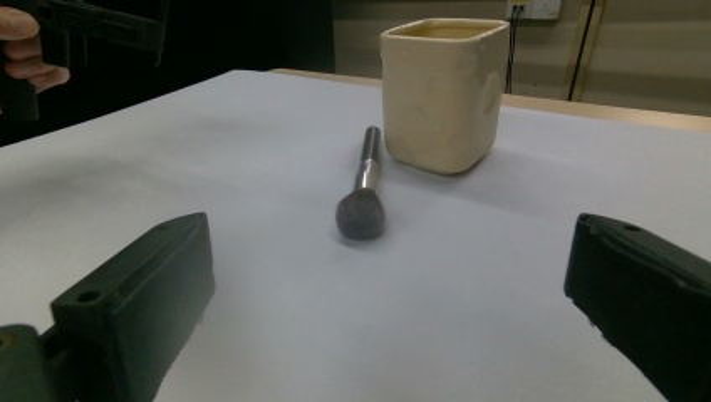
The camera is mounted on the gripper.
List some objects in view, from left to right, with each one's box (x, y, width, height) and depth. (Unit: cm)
1. makeup brush: [335, 127, 51, 113]; 23.9 cm
2. beige ceramic cup: [381, 18, 127, 156]; 25.7 cm

